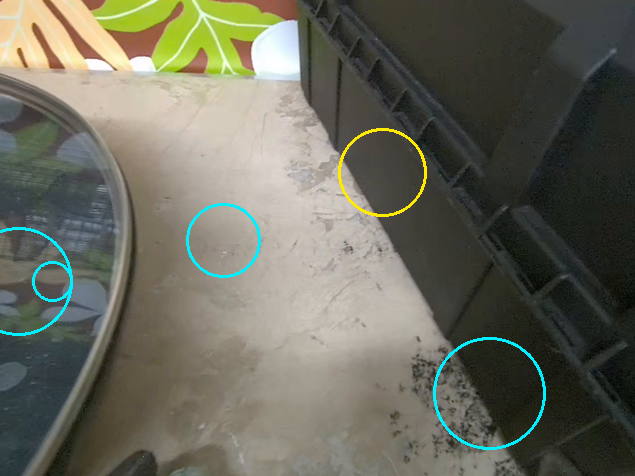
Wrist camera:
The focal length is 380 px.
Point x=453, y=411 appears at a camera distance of 0.206 m.
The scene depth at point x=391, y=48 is 0.216 m.
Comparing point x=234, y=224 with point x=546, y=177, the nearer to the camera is point x=546, y=177.
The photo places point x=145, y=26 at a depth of 0.425 m.
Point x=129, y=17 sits 0.419 m from the camera.
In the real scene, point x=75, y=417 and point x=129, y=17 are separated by 0.419 m, point to point.
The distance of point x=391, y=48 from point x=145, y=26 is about 0.323 m.
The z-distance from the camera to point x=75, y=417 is 0.114 m.
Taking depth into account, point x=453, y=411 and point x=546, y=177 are 0.133 m apart.
